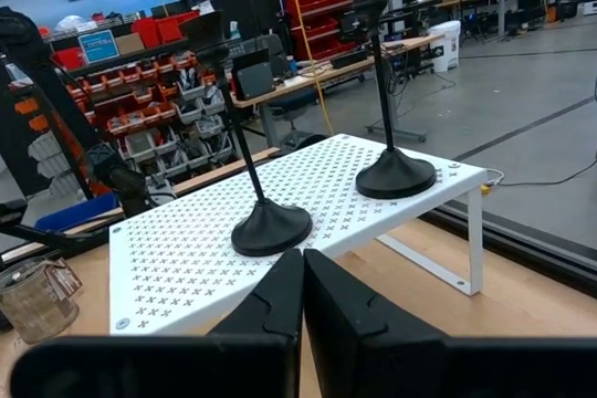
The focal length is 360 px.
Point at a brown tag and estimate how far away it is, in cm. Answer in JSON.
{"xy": [64, 280], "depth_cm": 49.4}
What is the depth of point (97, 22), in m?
2.14
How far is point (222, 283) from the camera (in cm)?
25.5
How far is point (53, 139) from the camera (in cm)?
254.1
